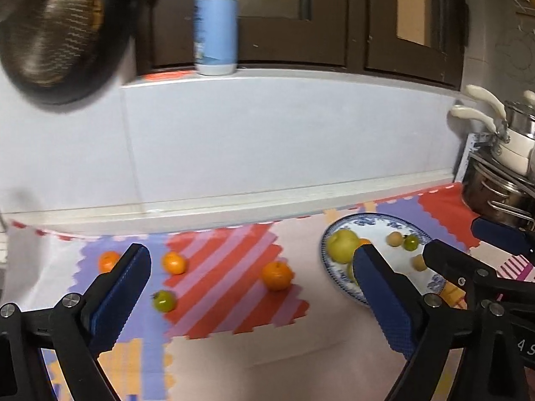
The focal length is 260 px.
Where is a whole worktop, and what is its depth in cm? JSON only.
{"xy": [254, 347], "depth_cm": 24.2}
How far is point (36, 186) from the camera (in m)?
0.327
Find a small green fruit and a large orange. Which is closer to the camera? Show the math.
Small green fruit: at (165, 300), depth ≈ 27.2 cm
Large orange: at (277, 275), depth ≈ 30.7 cm
Compare the depths: 27.2 < 30.7
Closer to the camera: small green fruit
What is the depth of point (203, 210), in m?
0.407
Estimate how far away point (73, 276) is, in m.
0.304
